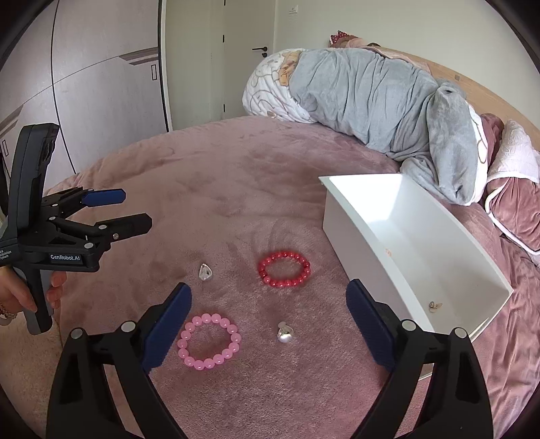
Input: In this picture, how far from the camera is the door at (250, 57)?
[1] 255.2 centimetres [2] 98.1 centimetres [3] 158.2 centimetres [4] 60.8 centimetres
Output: 3
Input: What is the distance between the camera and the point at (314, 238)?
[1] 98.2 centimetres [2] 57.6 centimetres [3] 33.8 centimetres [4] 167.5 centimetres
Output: 3
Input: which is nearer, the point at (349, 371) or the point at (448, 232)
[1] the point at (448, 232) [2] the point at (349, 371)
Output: 2
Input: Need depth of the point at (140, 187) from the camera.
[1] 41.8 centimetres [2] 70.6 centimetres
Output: 1
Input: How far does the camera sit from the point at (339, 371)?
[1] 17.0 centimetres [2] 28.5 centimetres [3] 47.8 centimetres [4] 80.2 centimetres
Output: 1
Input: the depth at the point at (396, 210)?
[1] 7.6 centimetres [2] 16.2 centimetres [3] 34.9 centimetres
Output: 3
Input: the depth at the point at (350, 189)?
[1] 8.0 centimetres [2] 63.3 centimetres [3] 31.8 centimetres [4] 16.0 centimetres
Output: 3
